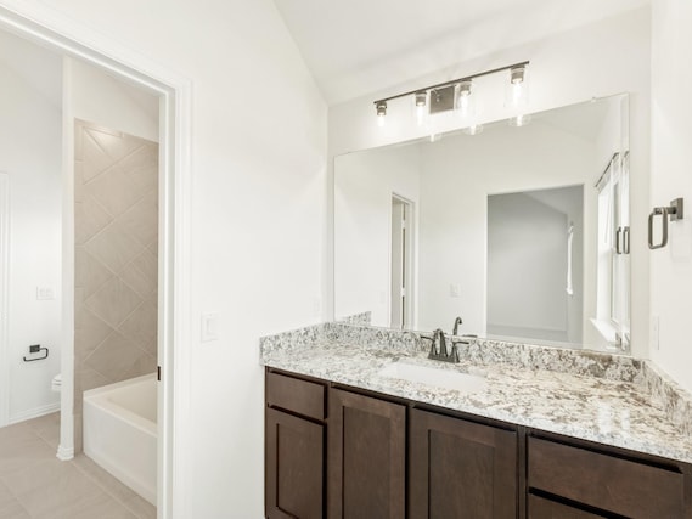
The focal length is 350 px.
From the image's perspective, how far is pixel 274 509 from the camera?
178cm

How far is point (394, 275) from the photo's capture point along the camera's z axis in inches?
84.5

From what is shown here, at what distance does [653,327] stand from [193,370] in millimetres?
1875

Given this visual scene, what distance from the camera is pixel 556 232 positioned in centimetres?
168

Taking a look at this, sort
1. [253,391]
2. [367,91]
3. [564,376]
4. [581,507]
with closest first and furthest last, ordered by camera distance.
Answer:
[581,507] < [564,376] < [253,391] < [367,91]

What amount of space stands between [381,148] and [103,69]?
4.52ft

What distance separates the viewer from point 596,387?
1382 mm

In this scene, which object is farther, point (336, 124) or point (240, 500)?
point (336, 124)

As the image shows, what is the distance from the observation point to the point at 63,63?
2557mm

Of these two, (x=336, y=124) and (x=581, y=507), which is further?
(x=336, y=124)

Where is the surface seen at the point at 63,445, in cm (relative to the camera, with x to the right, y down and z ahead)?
(-202, 133, 249)

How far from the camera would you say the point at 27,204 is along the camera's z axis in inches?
127

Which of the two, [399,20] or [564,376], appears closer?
[564,376]

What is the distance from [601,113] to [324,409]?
5.94ft

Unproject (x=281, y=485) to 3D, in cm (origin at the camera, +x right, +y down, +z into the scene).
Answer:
(-33, 115, 176)

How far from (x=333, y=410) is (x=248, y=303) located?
0.66 meters

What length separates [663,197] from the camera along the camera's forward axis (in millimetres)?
1238

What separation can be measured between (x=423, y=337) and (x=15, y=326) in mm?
3579

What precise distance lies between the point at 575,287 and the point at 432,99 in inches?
47.1

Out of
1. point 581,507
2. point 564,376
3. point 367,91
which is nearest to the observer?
point 581,507

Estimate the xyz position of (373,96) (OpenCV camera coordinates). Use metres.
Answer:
(0.17, -0.99, 2.11)

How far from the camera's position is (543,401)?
1.24 metres

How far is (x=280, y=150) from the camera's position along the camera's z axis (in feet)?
6.40
